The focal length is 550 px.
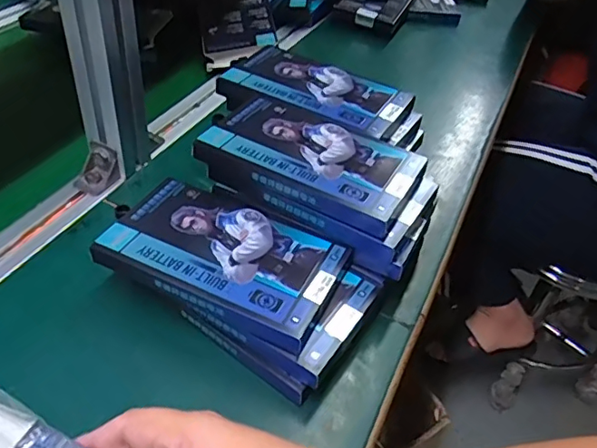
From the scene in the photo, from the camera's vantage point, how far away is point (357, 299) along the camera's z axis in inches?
15.45

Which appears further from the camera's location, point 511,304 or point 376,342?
point 511,304

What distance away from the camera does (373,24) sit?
80.7cm

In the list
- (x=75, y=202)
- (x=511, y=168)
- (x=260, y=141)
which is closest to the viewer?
(x=260, y=141)

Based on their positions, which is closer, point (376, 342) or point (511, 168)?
point (376, 342)

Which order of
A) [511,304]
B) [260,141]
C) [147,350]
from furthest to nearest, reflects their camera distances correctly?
[511,304]
[260,141]
[147,350]

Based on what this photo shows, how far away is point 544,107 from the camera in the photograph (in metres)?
1.17

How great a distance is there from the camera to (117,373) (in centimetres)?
38.1

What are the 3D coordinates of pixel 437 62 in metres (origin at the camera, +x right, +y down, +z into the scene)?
(0.211, -0.245, 0.828)

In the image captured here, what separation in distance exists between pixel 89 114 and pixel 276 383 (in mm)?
291

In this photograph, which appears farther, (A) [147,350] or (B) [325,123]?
(B) [325,123]

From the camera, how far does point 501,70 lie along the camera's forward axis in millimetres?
801

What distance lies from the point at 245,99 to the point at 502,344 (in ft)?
2.72

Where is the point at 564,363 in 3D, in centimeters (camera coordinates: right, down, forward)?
(58.2, 30.4, 119.5)

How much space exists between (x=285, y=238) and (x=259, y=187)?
47 millimetres

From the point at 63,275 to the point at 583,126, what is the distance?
103.3cm

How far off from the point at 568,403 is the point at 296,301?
3.561 feet

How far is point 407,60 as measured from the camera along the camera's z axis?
2.744 ft

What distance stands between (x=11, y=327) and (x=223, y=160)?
7.79 inches

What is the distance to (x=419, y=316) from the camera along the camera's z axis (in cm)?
43.0

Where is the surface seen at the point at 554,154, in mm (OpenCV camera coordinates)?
(431, -117, 920)

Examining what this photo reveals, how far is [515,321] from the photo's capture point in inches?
44.08

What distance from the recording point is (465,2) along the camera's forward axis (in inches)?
36.80
